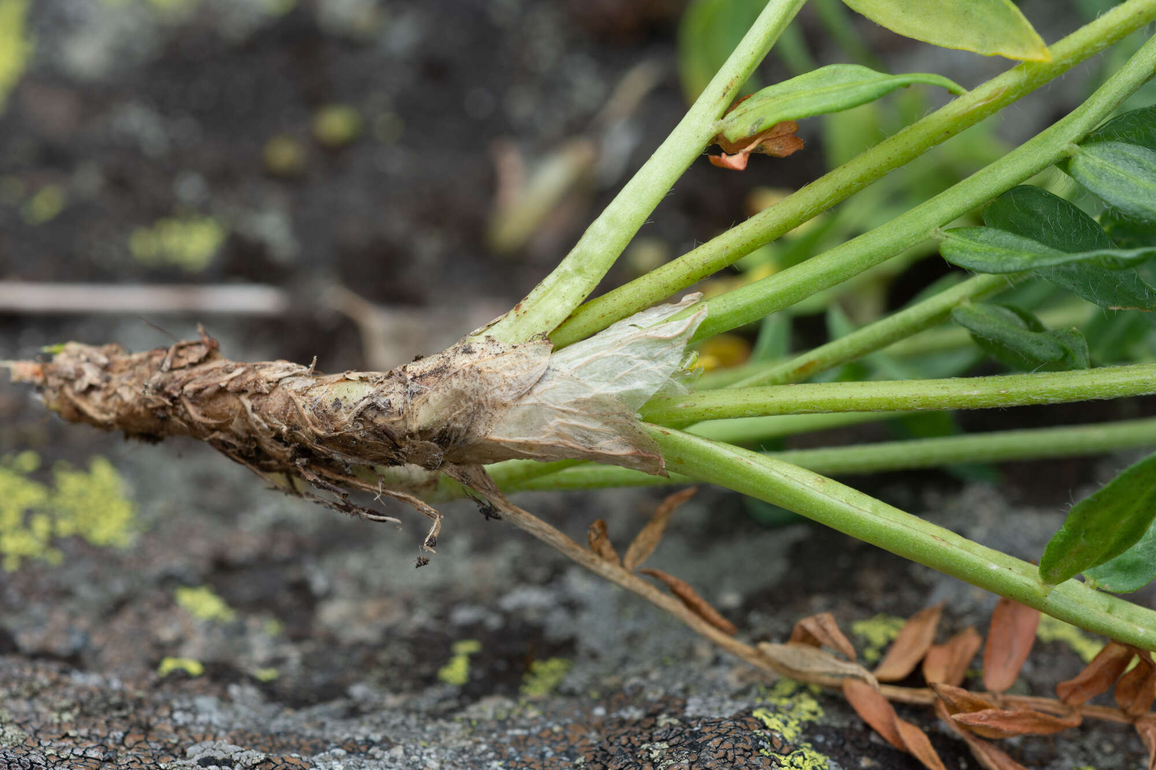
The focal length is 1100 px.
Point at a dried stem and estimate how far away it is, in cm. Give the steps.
Position in the image: (752, 652)
Edge pixels: (498, 504), (1132, 721)
Apparent span = sqrt((1132 - 498)**2 + (721 - 504)**2) = 670 px
Physical span ~ 4.6 cm
Distance = focal length * physical span / apparent span = 1100 * 4.6 / 670 = 7.6 cm
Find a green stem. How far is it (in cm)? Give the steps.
Position in the image: (878, 333)
Edge pixels: (730, 386), (1022, 273)
Apparent span = sqrt((1022 - 730)**2 + (386 - 273)**2) = 313 px
Physical span ~ 2.2 cm
Distance = focal length * physical span / apparent span = 1100 * 2.2 / 313 = 7.7 cm
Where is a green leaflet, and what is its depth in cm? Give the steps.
Position in the image: (817, 97)
Edge pixels: (718, 123), (963, 88)
Apparent span = sqrt((963 - 718)**2 + (123 - 88)**2) = 247 px
Physical span ~ 1.5 cm
Distance = focal length * physical span / apparent span = 1100 * 1.5 / 247 = 6.7 cm
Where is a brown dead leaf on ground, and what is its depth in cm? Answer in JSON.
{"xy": [1015, 721], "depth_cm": 7.0}
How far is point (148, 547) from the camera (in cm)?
9.8
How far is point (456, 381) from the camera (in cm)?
7.1
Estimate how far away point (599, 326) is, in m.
0.073
